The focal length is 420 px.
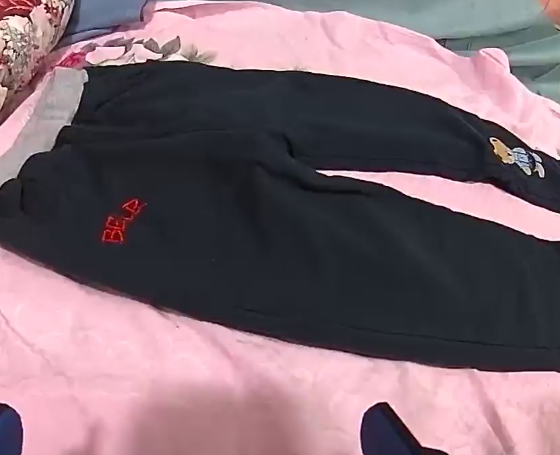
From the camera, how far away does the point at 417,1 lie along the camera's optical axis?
57.7cm

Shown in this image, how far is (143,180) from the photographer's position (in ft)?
0.974

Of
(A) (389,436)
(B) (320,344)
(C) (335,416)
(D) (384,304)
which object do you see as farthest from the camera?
(D) (384,304)

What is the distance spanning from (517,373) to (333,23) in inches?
21.54

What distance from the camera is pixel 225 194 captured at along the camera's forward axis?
29.6 centimetres

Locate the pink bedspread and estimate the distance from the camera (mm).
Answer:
(162, 398), 190 mm

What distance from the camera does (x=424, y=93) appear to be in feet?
1.679

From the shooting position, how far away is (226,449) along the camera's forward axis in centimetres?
17.6

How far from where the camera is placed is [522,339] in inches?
10.14

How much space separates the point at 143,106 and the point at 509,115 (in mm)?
487

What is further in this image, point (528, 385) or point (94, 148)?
point (94, 148)

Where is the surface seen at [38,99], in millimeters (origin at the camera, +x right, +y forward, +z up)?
(-248, 378, 148)

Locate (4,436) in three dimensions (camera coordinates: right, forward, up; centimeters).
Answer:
(-7.0, 8.0, -5.3)

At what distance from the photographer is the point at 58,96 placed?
357mm

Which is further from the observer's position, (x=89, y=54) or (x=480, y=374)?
(x=89, y=54)

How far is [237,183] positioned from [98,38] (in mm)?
373

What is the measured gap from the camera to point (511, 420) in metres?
0.211

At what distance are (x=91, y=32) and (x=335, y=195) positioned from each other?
42.3cm
